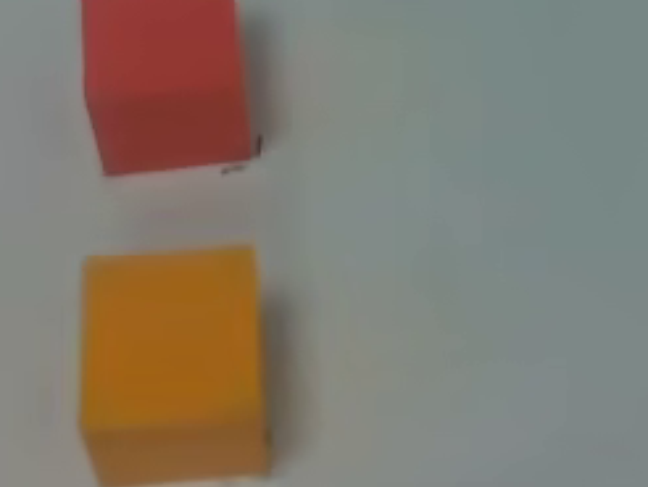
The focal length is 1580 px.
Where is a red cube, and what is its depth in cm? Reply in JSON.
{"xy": [162, 40], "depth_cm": 39.9}
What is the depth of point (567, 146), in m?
0.43
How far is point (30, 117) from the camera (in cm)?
43.4
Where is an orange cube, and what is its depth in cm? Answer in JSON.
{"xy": [175, 383], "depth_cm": 34.9}
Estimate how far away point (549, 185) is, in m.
0.42
